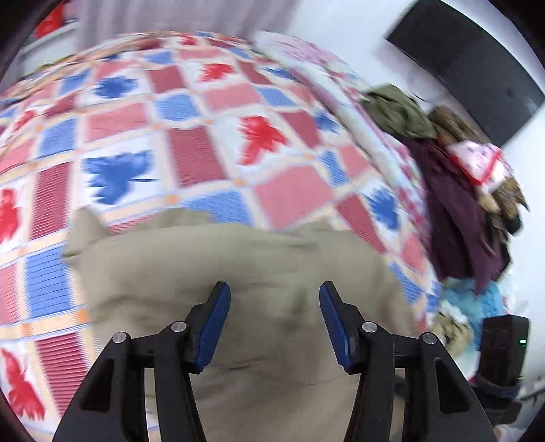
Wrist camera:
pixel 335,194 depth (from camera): 39.8cm.
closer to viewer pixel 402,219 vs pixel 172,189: Pixel 172,189.
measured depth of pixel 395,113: 50.7cm.
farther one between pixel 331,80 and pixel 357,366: Pixel 331,80.
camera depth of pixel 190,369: 5.9cm.
